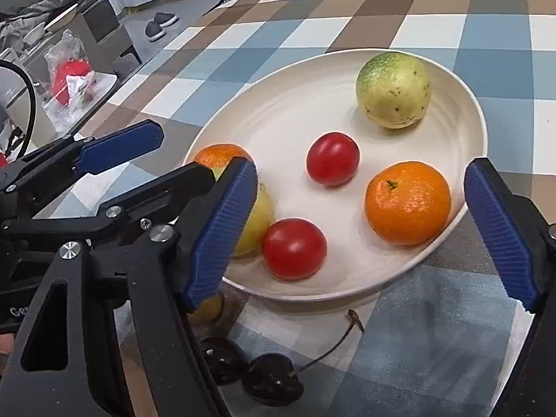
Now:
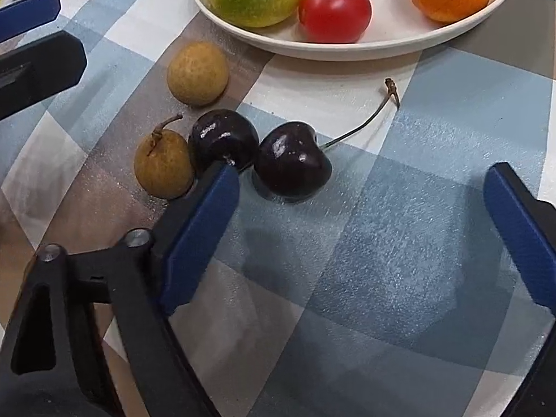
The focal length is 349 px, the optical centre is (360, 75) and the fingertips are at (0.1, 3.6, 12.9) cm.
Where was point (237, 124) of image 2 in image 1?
[227, 352]
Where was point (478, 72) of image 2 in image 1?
[442, 288]
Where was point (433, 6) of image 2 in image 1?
[388, 238]
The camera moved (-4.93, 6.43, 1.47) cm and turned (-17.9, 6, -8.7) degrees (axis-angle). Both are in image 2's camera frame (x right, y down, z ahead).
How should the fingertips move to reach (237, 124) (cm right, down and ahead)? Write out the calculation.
In image 1: (227, 352)
Lens distortion: too large to triangulate
Estimated depth ≈ 13.7 cm
Right of the camera ≈ -5.1 cm
Down from the camera ≈ 2.0 cm
Offset = (right, down, depth) − fingertips = (-5.1, 2.0, 13.7) − (0.1, 3.6, 12.9) = (-5.2, -1.6, 0.8) cm
Between the fingers? no
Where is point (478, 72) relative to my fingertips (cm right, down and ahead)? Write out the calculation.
In image 1: (442, 288)
Lens distortion: noticeable, but triangulation still works here
With the camera's turn undone = (442, 288) rotated by (17.9, -6, 8.7) degrees = (376, 163)
Shift in x = 376 − 478 = -102 px
Pixels from centre = 376 − 360 = 16 px
Depth = (focal length × move right − pixels from centre × move ahead) ÷ shift = (349 × (-4.93) − 16 × 1.47) ÷ (-102) = (-1720.57 − 23.52) ÷ (-102) = -1744.09 ÷ (-102) = 17.1 cm
Right of the camera ≈ 6.0 cm
Down from the camera ≈ -0.2 cm
Offset = (right, down, depth) − fingertips = (6.0, -0.2, 17.1) − (0.1, 3.6, 12.9) = (5.9, -3.8, 4.2) cm
Between the fingers? no
